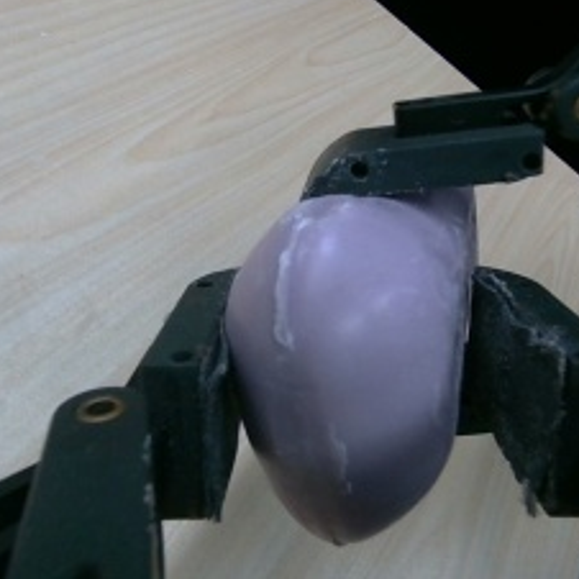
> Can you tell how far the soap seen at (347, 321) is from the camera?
around 0.07 m
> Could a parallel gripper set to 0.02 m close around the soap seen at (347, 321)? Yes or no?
no
